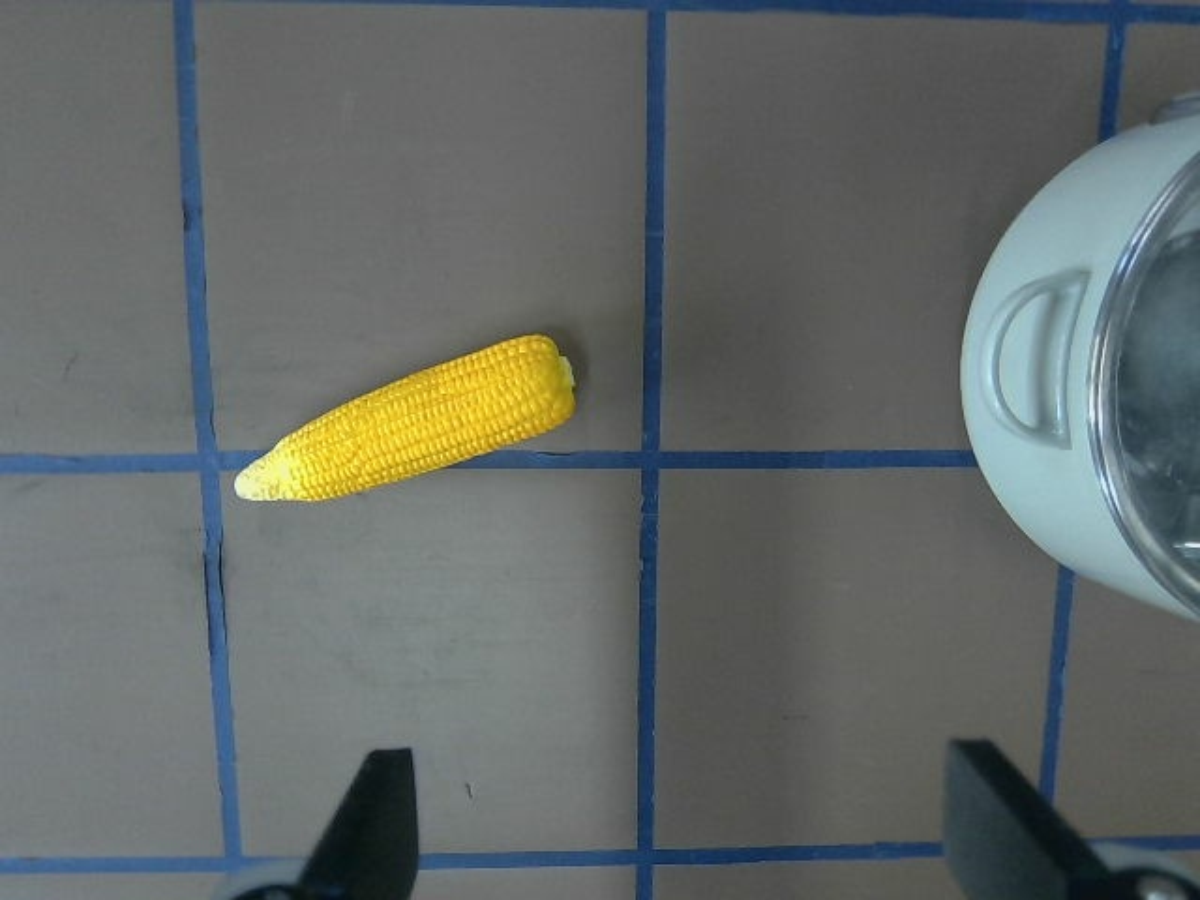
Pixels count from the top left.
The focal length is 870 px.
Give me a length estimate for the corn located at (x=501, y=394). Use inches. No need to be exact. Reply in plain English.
The span of the corn located at (x=501, y=394) along its longest direction is 7 in.
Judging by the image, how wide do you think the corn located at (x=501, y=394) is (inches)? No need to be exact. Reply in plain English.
The span of the corn located at (x=501, y=394) from edge to edge is 2 in.
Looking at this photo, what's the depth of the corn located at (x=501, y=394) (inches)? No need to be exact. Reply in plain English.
Seen from the camera, the corn located at (x=501, y=394) lies at a depth of 17 in.
